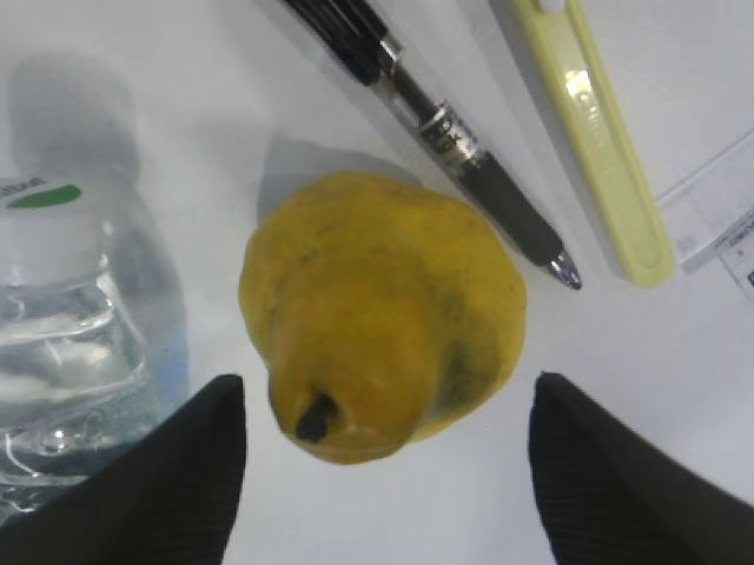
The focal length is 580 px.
Query: which direction should the robot hand go, and how much, to face the yellow pear straight on
Use cm. Answer in a sentence.
Result: In the wrist camera view, aligning the jaws with the yellow pear takes a move of 0.1 centimeters to the left and 2.7 centimeters up.
Query: How far does the TCP still need to travel forward to reach the level of the bottle (cm)? Answer in a sentence.
Result: Moving straight along its axis, the tool tip reaches the level of the bottle after 2.3 centimeters.
Query: I need to line up with the yellow-green knife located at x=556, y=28. How far sideways (cm)? Answer in a sentence.
Result: The sideways correction needed to align the end effector with the yellow-green knife is 4.2 centimeters to the right.
Query: Where is the bottle left-right relative to the gripper fingers, and how far (cm)? Answer in a sentence.
Result: The lateral shift required before the jaws line up with the bottle is 7.8 centimeters to the left.
Query: What's the vertical misalignment between the gripper heading and the yellow-green knife, seen in the wrist cam (cm)? Answer in a sentence.
Result: In the end effector's frame, the yellow-green knife's up/down displacement from the approach line is 7.5 centimeters up.
Query: Camera distance of the yellow-green knife (cm)? Answer in a sentence.
Result: The yellow-green knife appears at a camera distance of 14.7 centimeters.
